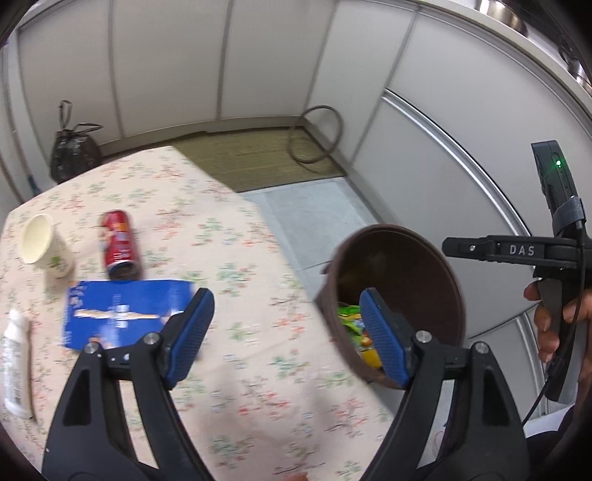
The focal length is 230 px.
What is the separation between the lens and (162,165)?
370mm

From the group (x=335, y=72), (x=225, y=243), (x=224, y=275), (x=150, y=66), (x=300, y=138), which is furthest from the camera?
(x=300, y=138)

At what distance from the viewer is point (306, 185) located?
80.6 centimetres

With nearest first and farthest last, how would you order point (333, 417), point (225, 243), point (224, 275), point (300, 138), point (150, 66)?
point (333, 417) < point (224, 275) < point (225, 243) < point (150, 66) < point (300, 138)

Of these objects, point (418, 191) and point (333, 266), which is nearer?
point (333, 266)

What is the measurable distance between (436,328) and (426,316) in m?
0.040

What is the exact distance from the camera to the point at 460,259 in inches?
18.39

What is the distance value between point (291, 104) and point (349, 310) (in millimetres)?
865

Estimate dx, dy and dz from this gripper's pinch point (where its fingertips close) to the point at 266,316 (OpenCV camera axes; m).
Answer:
(-0.023, 0.063, 0.124)

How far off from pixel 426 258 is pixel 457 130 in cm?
34.0

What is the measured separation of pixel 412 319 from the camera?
0.396 meters

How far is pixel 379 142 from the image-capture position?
2.104 ft

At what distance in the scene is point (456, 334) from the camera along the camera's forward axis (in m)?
0.259

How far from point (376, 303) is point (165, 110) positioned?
90.5 centimetres

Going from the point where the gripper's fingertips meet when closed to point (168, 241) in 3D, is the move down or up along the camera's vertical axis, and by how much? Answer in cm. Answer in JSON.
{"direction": "up", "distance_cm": 2.4}

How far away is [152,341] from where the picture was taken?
0.214 ft

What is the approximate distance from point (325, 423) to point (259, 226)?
28.0 centimetres

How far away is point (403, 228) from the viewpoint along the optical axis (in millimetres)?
350

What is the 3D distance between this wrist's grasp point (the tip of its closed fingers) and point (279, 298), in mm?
148

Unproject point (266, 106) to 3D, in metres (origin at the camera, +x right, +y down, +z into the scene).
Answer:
(-0.083, -0.542, 0.860)

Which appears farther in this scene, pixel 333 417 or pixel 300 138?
pixel 300 138

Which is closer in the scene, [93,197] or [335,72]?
[93,197]

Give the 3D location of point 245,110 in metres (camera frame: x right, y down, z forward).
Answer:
(-0.167, -0.509, 0.840)

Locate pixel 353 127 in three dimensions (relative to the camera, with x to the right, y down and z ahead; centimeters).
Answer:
(23.8, -37.6, 72.3)

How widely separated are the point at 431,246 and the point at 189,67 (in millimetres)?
873

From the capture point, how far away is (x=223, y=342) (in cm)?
22.7

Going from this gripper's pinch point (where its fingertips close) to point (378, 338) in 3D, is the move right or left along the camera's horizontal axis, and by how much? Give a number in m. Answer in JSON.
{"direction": "right", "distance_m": 0.040}
